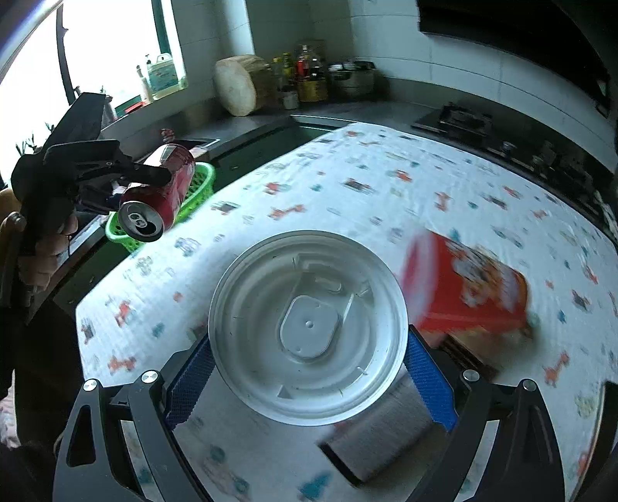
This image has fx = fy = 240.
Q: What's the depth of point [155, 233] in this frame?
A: About 194 mm
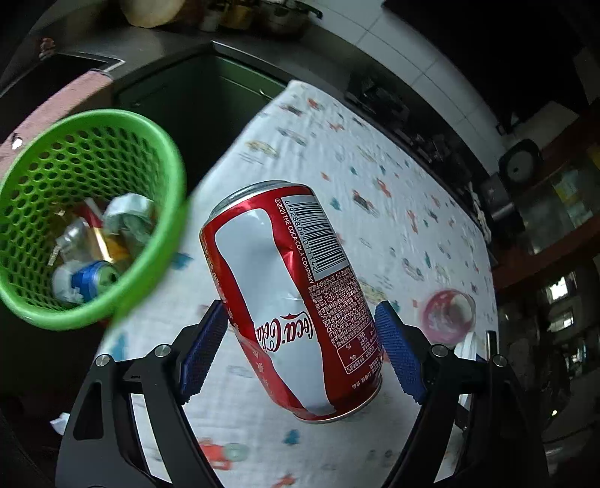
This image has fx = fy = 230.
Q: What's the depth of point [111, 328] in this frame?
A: About 130 mm
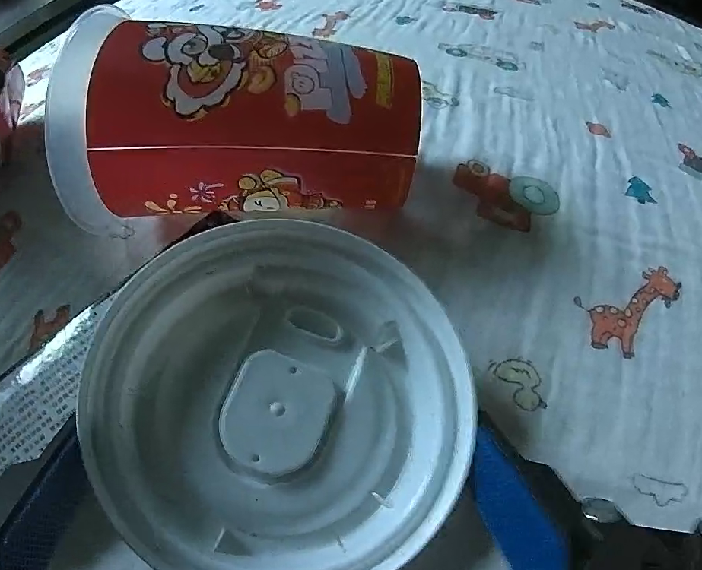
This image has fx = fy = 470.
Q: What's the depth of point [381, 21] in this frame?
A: About 296 mm
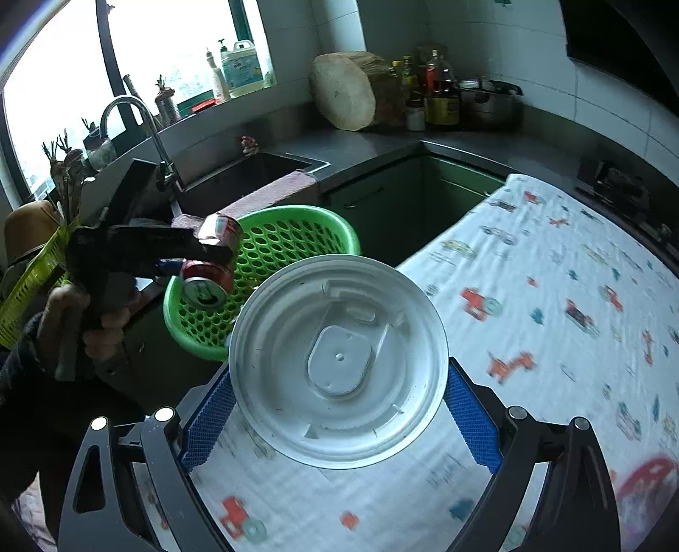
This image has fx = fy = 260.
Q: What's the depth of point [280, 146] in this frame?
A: About 790 mm
